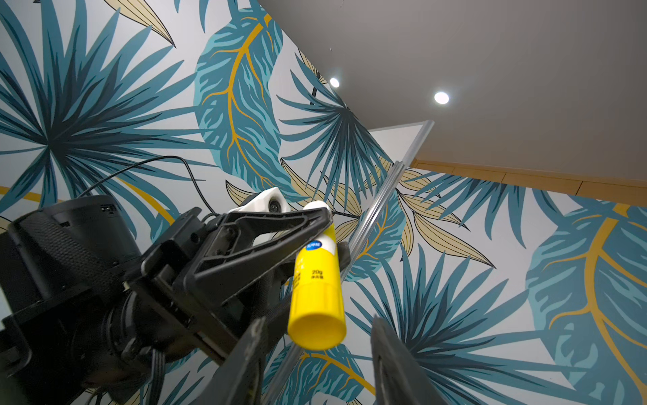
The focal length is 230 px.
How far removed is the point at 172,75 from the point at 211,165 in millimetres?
188

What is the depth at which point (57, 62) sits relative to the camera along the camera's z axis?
1.320ft

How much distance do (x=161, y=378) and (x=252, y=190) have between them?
490mm

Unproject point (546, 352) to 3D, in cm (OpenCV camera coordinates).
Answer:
(40.7, 25.5, 40.5)

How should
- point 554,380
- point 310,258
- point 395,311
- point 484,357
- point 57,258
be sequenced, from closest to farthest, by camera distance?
point 310,258 < point 57,258 < point 554,380 < point 484,357 < point 395,311

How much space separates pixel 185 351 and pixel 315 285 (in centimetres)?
11.2

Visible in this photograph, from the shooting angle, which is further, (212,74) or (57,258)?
(212,74)

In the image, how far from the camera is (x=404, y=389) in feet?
0.20

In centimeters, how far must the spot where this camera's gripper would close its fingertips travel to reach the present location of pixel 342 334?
1.0

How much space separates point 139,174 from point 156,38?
260mm

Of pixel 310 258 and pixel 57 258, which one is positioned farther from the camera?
pixel 57 258

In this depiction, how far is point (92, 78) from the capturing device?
0.43m

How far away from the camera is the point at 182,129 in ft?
1.65

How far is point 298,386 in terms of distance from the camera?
72.5 cm

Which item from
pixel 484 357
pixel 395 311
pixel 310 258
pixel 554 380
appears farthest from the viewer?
pixel 395 311

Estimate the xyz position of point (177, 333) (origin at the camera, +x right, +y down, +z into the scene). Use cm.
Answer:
(-8.6, 7.7, 13.9)

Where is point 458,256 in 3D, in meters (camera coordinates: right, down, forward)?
(0.356, 0.135, 0.575)

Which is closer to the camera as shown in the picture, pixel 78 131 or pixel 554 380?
pixel 554 380

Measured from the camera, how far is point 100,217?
0.16m

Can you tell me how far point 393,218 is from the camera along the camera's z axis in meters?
0.77

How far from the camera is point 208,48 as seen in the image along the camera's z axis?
1.620 feet

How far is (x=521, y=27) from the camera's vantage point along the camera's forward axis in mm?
1316

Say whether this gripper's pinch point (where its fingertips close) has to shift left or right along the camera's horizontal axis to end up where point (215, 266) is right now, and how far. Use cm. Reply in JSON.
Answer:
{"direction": "left", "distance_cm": 5.7}

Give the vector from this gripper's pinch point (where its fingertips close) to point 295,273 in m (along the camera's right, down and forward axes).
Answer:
(-0.013, -0.015, 0.022)

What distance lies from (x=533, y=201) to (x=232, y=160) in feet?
2.33

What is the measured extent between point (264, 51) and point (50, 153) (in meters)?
0.46

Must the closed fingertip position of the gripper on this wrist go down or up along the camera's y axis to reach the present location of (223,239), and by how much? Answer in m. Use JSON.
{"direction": "up", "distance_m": 0.027}
